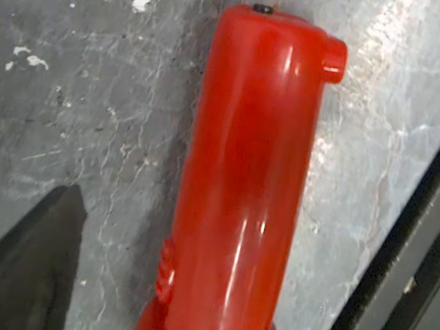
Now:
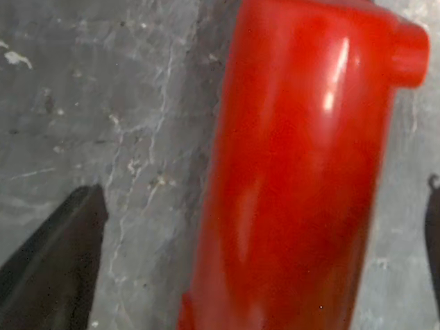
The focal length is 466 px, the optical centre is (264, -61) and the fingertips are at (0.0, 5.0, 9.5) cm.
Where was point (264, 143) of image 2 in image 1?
[229, 132]
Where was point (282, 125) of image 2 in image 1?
[243, 117]
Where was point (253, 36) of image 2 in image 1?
[225, 47]
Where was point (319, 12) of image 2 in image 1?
[273, 28]
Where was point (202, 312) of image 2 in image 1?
[176, 270]
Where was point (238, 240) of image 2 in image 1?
[205, 210]
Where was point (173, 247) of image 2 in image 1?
[152, 216]
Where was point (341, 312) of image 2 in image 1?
[277, 267]
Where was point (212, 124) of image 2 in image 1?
[189, 117]
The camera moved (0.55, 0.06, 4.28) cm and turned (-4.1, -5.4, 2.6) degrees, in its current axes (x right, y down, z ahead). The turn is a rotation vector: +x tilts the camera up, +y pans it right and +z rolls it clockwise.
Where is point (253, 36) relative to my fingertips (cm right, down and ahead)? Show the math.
Same point in image 1: (225, 47)
Lens distortion: small, but non-square pixels can throw off triangulation
Depth ≈ 9.2 cm
Right of the camera = (x - centre x) * depth / focal length = (253 - 264) * 9.2 / 466 = -0.2 cm
Down from the camera = (y - centre y) * depth / focal length = (36 - (-61)) * 9.2 / 466 = 1.9 cm
Offset = (right, down, depth) - fingertips = (-0.2, 1.9, 9.2) - (0.0, 5.0, 9.5) = (-0.2, -3.1, -0.3) cm
Between the fingers? no
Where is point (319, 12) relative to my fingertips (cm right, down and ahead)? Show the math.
Same point in image 1: (273, 28)
Lens distortion: small, but non-square pixels can throw off triangulation
Depth ≈ 8.8 cm
Right of the camera = (x - centre x) * depth / focal length = (319 - 264) * 8.8 / 466 = 1.0 cm
Down from the camera = (y - centre y) * depth / focal length = (12 - (-61)) * 8.8 / 466 = 1.4 cm
Offset = (right, down, depth) - fingertips = (1.0, 1.4, 8.8) - (0.0, 5.0, 9.5) = (1.0, -3.6, -0.7) cm
Between the fingers? no
